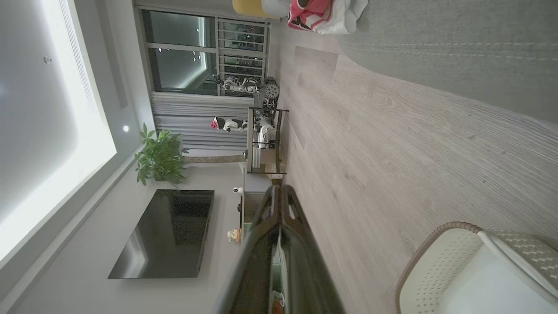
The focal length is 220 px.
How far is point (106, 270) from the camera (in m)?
2.211
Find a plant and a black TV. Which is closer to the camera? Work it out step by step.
Plant: pixel (159, 160), depth ≈ 363.5 cm
Black TV: pixel (161, 254), depth ≈ 234.4 cm
Depths: 234.4 < 363.5
Closer: black TV
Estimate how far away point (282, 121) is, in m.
2.867
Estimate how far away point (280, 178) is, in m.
2.673
